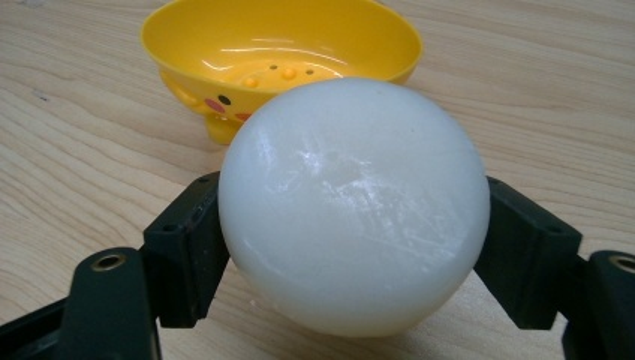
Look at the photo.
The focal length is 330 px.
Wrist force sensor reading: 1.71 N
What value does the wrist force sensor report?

The wrist force sensor reports 1.71 N.

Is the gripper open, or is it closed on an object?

The gripper is closed on a white, rounded object.

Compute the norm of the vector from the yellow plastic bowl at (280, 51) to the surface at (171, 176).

9.2cm

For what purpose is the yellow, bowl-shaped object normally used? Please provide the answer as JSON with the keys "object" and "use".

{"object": "yellow bowl-shaped container", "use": "holding small items"}

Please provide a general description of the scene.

A smooth, white, rounded object is in the foreground, with black gripper fingers on either side of it. Behind it, a yellow bowl-shaped container with a face on its side rests on a surface with a light wood grain.

